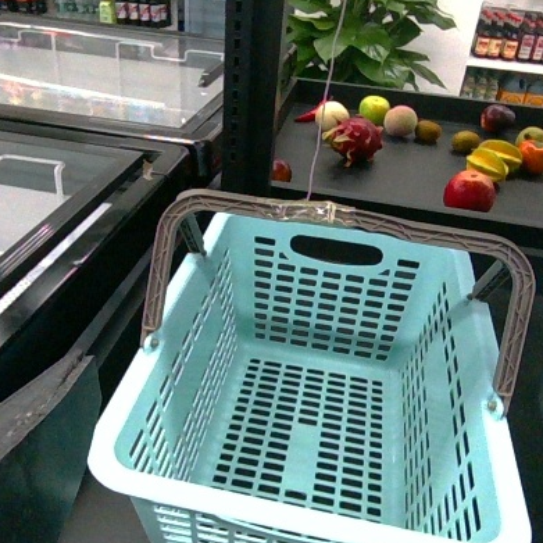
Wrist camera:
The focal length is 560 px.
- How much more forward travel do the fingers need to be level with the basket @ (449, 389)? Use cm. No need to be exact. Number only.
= 30
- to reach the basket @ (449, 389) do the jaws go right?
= Yes
